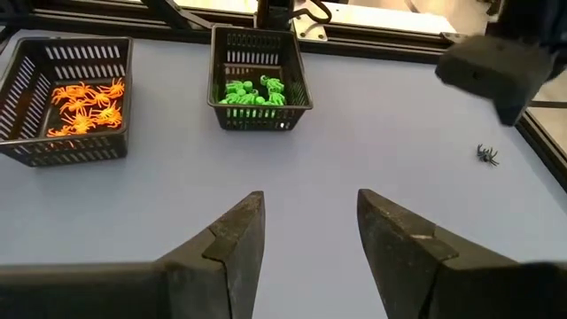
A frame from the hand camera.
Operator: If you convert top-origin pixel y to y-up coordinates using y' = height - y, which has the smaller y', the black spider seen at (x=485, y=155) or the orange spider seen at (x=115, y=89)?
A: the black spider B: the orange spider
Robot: A
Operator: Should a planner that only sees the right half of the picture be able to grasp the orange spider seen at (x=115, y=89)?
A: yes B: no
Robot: B
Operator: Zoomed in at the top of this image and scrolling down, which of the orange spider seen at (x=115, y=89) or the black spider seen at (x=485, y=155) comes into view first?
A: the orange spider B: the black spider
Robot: A
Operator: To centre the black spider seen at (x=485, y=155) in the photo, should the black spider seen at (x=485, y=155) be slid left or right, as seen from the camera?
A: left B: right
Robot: A
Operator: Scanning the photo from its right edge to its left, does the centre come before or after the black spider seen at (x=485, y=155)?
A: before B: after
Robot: B
